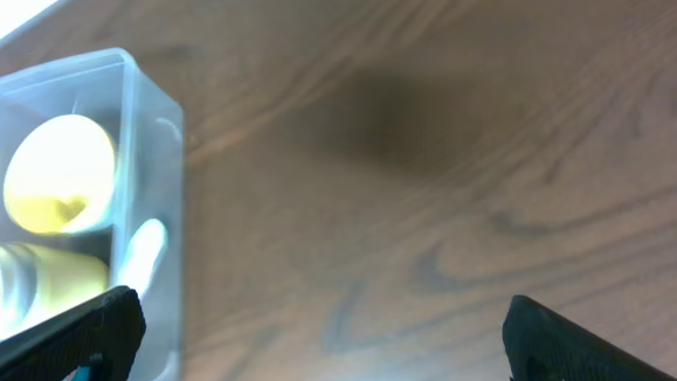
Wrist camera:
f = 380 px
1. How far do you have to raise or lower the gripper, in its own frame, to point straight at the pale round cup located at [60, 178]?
Down 8.3 centimetres
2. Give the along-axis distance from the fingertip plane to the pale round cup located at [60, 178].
27.9 centimetres
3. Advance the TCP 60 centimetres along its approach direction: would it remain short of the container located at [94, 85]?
No
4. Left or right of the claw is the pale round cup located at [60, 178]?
Left
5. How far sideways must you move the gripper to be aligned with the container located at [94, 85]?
Left 21.6 centimetres
